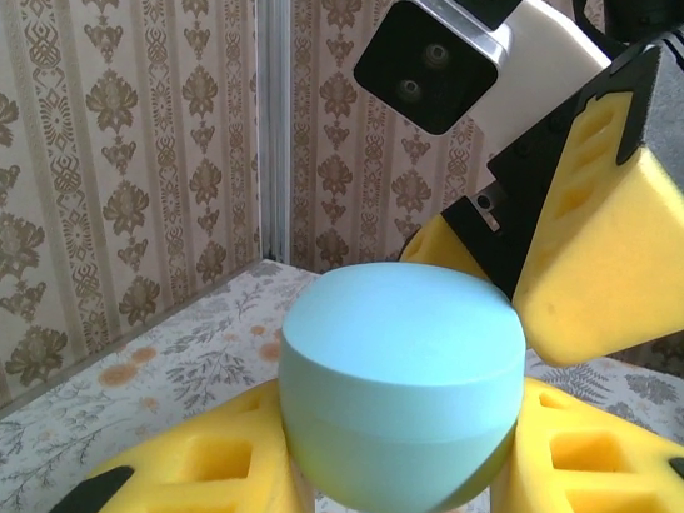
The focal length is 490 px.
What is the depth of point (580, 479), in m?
0.063
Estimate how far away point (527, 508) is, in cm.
6.1
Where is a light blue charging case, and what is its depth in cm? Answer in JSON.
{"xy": [402, 373], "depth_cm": 6.6}
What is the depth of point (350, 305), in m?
0.081
